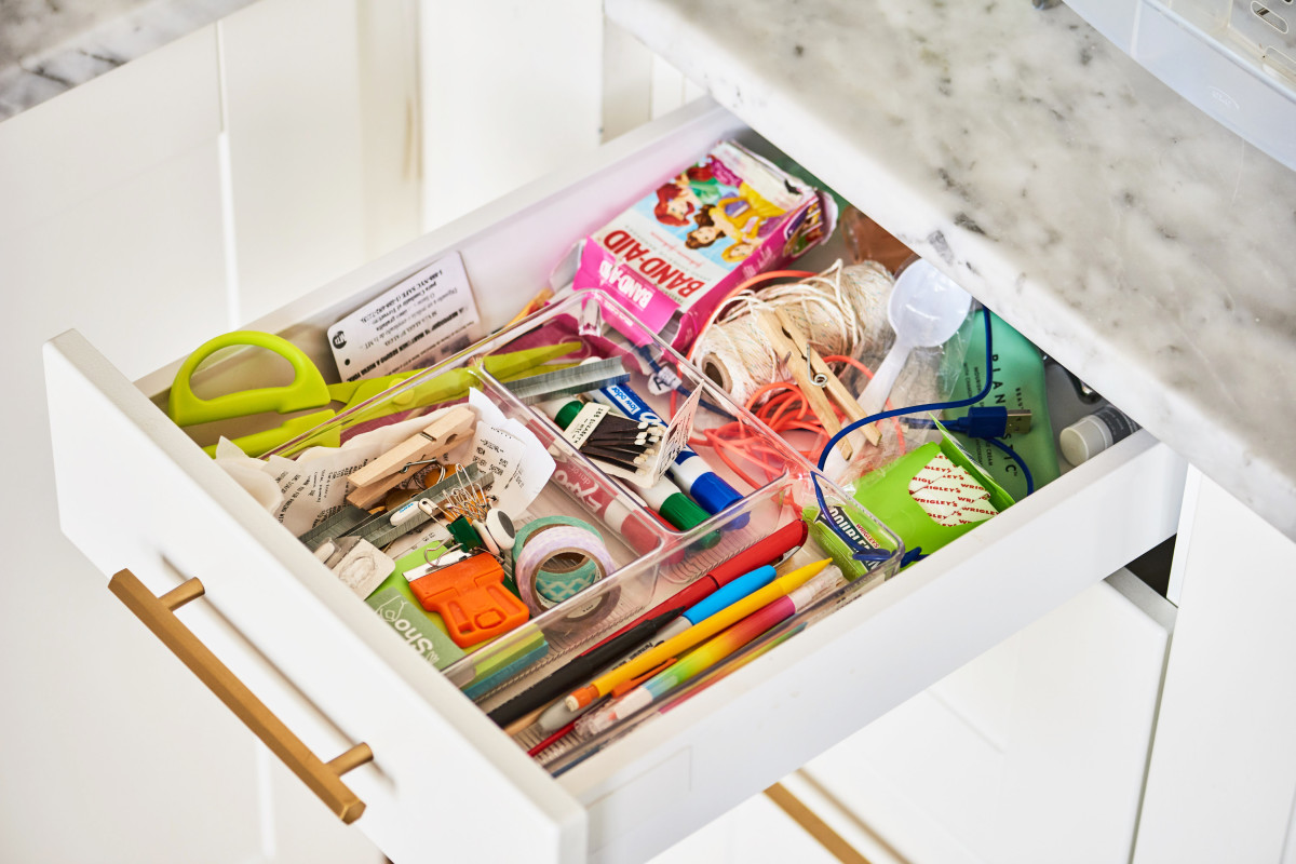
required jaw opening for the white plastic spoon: 29 mm
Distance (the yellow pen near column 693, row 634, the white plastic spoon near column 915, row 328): 216 mm
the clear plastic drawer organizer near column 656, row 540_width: 209 mm
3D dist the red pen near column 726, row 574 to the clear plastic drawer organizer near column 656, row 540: 37 mm
